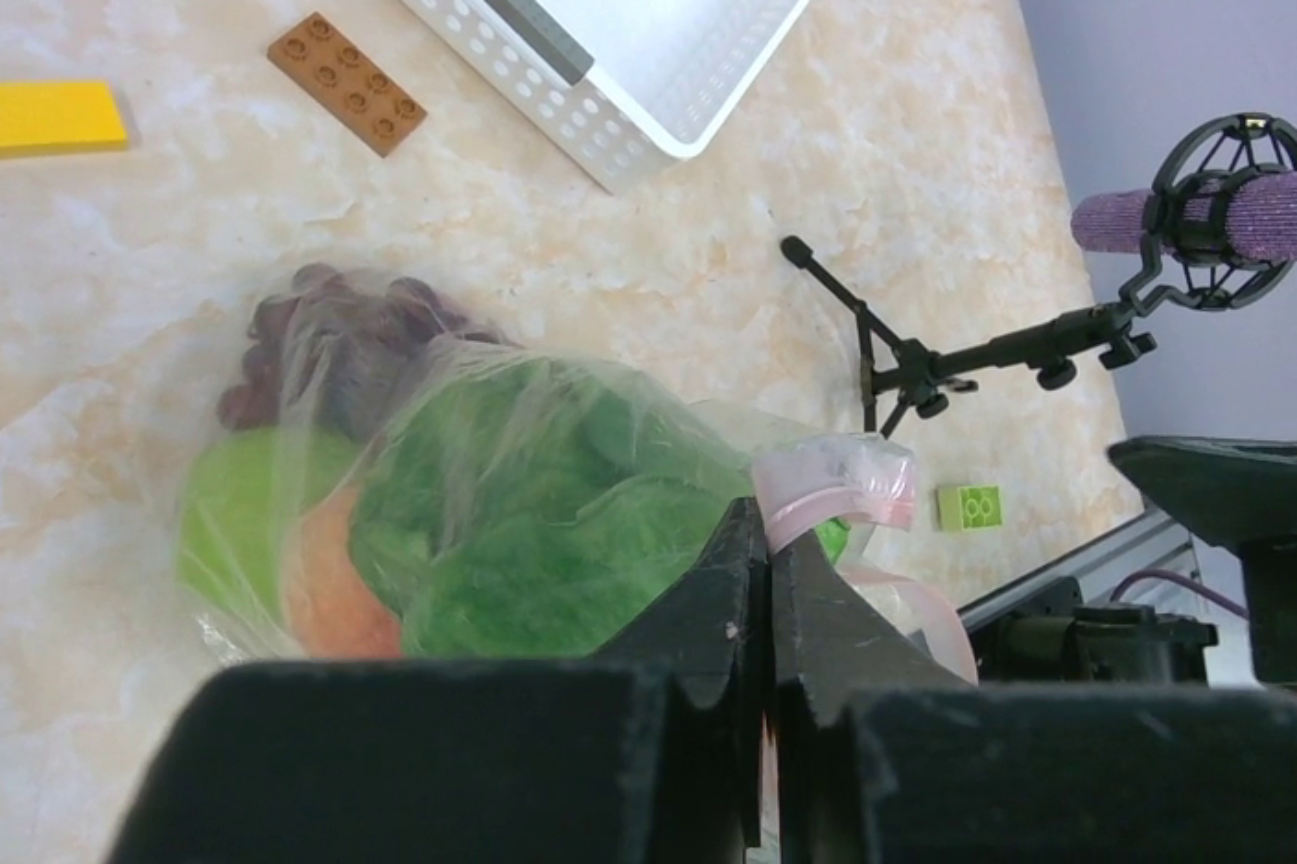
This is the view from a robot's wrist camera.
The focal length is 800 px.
> How wide do my fingers need to spread to hold the brown block? Answer in a sentence.
From the image, the width of the brown block is estimated at 3.2 centimeters.
> Straight-line distance, the white basket near column 625, row 48 to the brown block near column 312, row 52? Answer in a sentence.
From the white basket near column 625, row 48 to the brown block near column 312, row 52 it is 17.9 centimeters.
